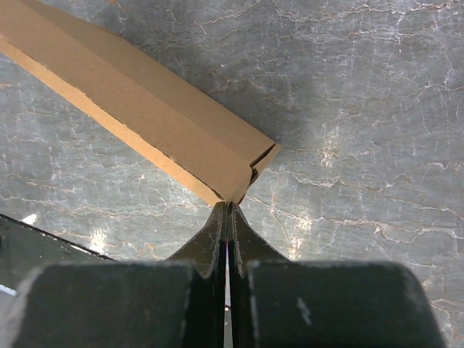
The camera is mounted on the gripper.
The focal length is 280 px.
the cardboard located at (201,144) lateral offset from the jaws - 14 mm to the left
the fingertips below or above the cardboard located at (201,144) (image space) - below
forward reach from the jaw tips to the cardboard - 35 mm
